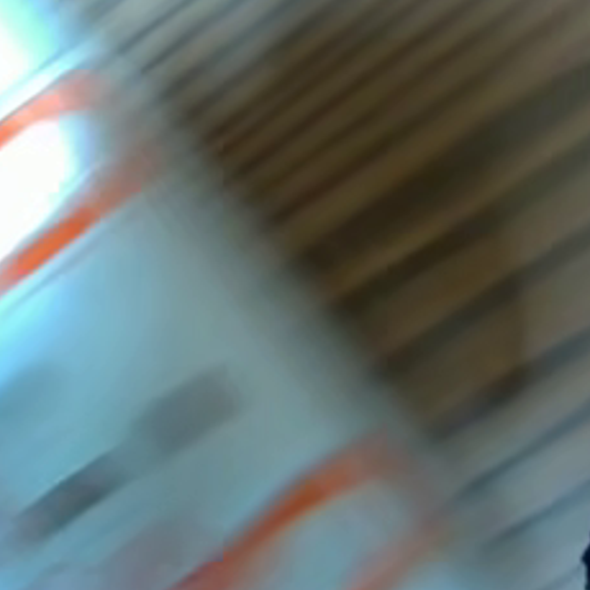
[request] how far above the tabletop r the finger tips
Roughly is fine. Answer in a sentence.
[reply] I'd estimate 27 mm.
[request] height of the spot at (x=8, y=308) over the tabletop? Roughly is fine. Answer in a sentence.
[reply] It's 25 mm up.
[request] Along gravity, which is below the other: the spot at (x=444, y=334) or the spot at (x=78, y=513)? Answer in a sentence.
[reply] The spot at (x=444, y=334) is lower.
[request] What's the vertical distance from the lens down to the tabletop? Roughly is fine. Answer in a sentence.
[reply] It's 115 mm up.
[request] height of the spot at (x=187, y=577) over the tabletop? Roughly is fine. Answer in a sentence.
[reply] Its height is 26 mm.
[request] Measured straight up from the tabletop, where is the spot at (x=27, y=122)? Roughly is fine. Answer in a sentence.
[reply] Its height is 23 mm.
